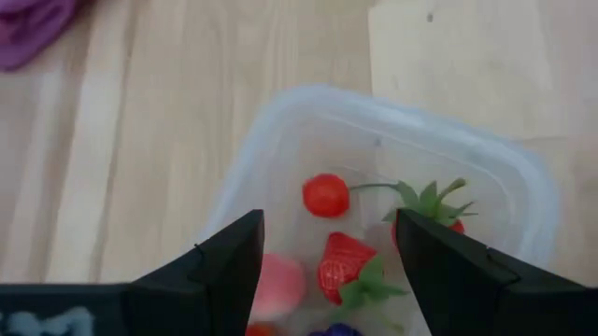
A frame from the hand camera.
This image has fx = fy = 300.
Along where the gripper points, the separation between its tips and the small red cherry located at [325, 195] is 4.5 cm.
